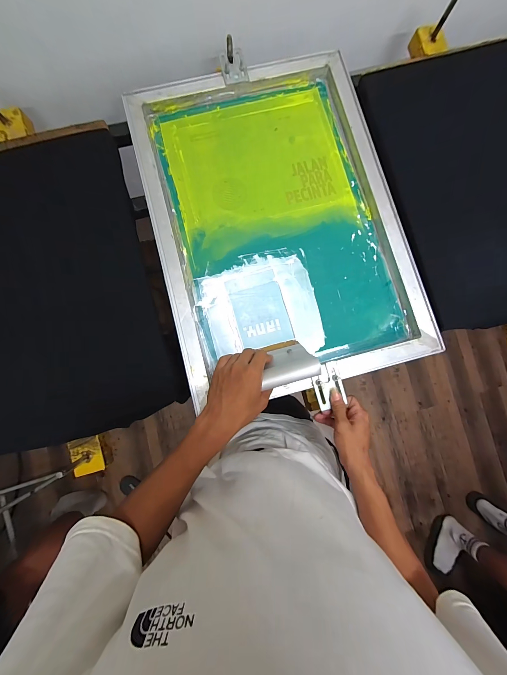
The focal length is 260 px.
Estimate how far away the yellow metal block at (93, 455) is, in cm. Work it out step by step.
Edge pixels: (81, 438), (90, 474)
Real span: about 7.2 cm
Span in the image = sqrt((90 - 81)^2 + (474 - 438)^2) = 37 px
Distance = focal length * real span / span in the image = 260 * 7.2 / 37 = 50.6 cm
